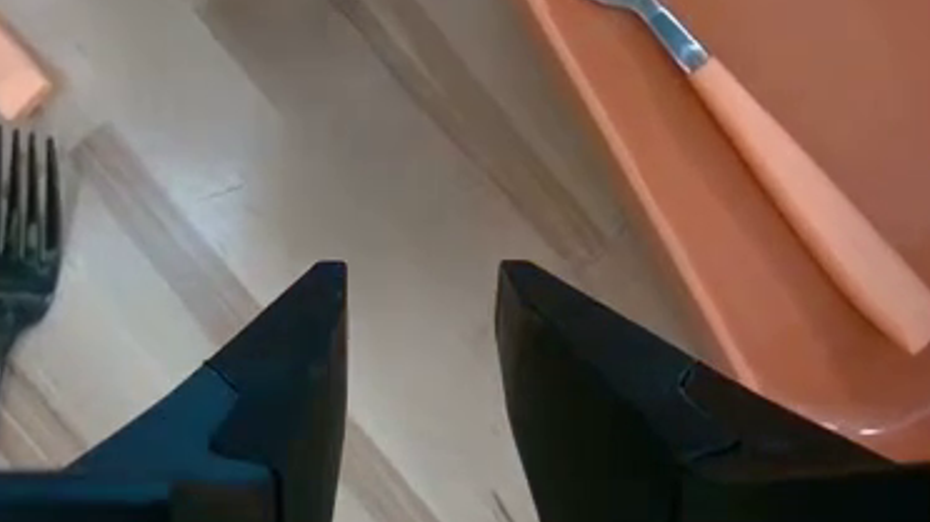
Q: In this image, how far are the gripper's fingertips from the black fork? Reply in plain English.
A: Distance from the claw tips to the black fork is estimated at 198 millimetres.
